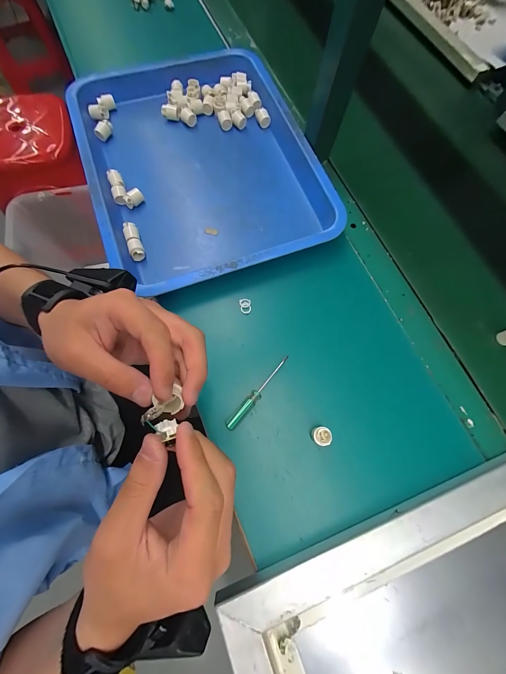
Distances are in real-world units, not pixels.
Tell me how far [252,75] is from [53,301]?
1.873 ft

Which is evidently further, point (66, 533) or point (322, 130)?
point (322, 130)

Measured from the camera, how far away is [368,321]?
0.393 meters

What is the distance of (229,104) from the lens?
1.562ft

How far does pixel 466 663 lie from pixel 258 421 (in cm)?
32.0

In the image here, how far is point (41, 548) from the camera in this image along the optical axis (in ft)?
0.835

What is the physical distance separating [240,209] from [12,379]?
0.369 m

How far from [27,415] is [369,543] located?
0.395 meters

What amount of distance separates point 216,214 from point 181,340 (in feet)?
0.968

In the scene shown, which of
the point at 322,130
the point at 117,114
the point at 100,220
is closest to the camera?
the point at 100,220

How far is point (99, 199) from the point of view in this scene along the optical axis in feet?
1.264

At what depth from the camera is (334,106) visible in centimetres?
38.6

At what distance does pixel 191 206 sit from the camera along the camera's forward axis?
0.431 meters

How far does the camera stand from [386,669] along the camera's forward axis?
27.7cm

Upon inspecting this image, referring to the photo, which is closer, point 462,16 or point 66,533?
point 66,533

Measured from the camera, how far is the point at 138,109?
0.490 metres

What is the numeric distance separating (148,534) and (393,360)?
350mm

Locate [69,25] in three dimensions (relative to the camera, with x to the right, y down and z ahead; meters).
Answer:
(-0.488, -0.829, 0.719)

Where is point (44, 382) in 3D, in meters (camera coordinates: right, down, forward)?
(-0.240, 0.052, 0.309)

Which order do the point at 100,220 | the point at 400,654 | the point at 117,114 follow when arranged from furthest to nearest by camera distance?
the point at 117,114 > the point at 100,220 > the point at 400,654

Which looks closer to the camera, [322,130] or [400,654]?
[400,654]

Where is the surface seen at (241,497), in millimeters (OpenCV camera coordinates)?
(-14, 191, 321)

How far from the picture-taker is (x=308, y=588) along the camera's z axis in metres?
0.274
